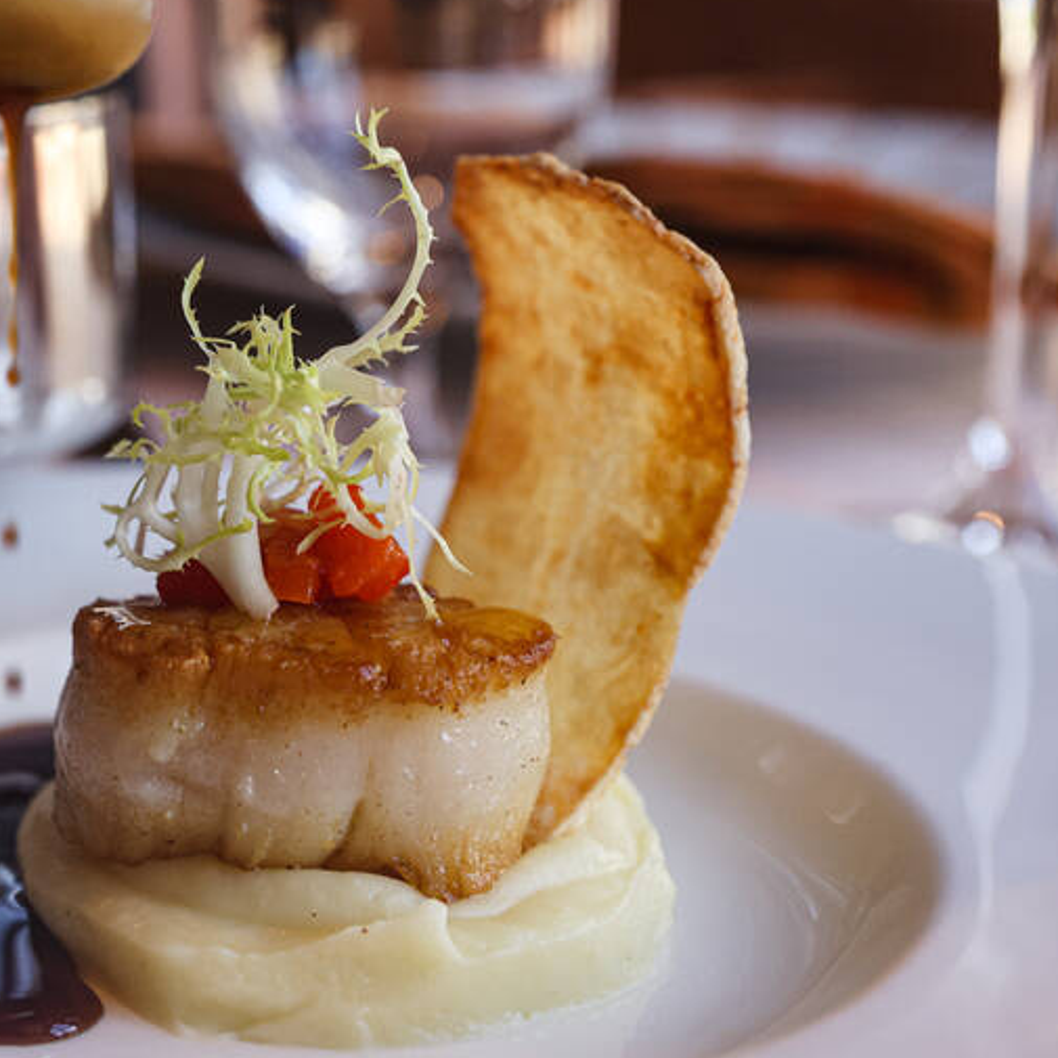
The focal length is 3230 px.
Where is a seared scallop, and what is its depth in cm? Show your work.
Position in the image: (306, 738)
Endpoints: (59, 734), (547, 738)
Size in pixels = √((547 - 59)² + (738 - 734)²) = 488 px
Real size ≈ 4.5 cm
Depth = focal length × real size / size in pixels = 3230 × 4.5 / 488 = 29.8 cm
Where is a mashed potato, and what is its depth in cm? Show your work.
Position in the image: (361, 937)
Endpoints: (65, 941), (673, 916)
Size in pixels = √((673 - 65)² + (941 - 916)²) = 609 px
Real size ≈ 5.3 cm
Depth = focal length × real size / size in pixels = 3230 × 5.3 / 609 = 28.1 cm
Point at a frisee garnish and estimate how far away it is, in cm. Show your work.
Position in the image: (279, 434)
Endpoints: (168, 570), (430, 212)
Size in pixels = √((430 - 168)² + (570 - 212)²) = 444 px
Real size ≈ 4.2 cm
Depth = focal length × real size / size in pixels = 3230 × 4.2 / 444 = 30.6 cm
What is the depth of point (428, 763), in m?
0.292
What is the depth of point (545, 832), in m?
0.299
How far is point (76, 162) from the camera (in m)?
0.357
